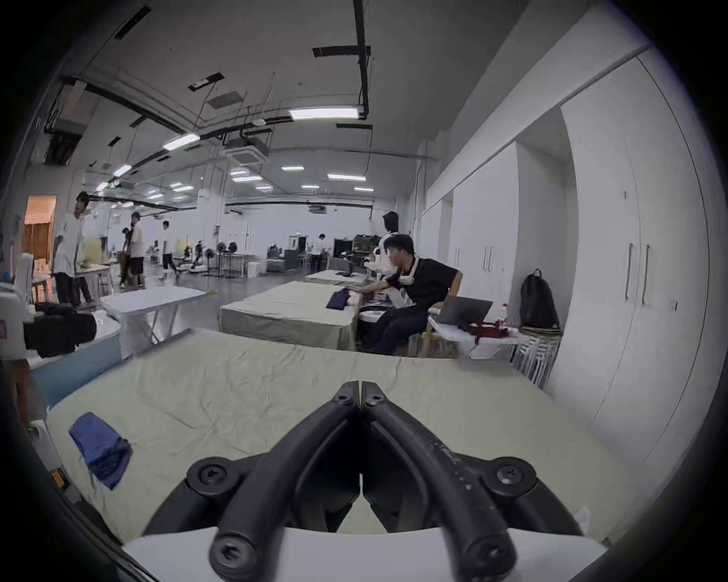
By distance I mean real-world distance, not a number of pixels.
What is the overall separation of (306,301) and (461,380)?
167.5 centimetres

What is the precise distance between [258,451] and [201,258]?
7.99 m

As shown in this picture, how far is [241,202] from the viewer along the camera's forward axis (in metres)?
6.85

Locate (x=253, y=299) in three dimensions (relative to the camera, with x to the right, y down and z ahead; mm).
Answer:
(-1114, 75, 1972)

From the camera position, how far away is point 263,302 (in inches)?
75.27

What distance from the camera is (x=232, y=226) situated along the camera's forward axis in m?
6.75

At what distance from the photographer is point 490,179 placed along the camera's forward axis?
1920 millimetres

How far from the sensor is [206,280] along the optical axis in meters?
5.21

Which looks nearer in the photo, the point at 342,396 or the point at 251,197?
the point at 342,396

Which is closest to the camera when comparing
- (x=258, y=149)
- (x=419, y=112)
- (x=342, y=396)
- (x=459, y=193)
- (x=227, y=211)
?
(x=342, y=396)

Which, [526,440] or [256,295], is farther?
[256,295]

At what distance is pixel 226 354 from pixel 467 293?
8.265ft

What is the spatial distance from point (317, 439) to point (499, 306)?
6.861 ft

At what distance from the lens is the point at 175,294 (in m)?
0.95

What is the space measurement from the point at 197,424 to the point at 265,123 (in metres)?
4.35

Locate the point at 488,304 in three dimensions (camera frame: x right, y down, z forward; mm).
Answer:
(736, 76, 1135)

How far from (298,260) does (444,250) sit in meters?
5.43

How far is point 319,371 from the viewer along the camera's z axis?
0.89 meters

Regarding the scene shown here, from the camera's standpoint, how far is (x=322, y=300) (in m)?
2.27

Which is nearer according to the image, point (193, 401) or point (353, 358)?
point (193, 401)

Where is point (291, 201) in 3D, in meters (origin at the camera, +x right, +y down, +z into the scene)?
(-2.725, -3.402, 7.285)

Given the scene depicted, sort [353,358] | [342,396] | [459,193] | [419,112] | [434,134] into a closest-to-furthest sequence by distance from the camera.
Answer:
1. [342,396]
2. [353,358]
3. [459,193]
4. [419,112]
5. [434,134]

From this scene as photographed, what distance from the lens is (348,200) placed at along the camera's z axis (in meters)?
7.68
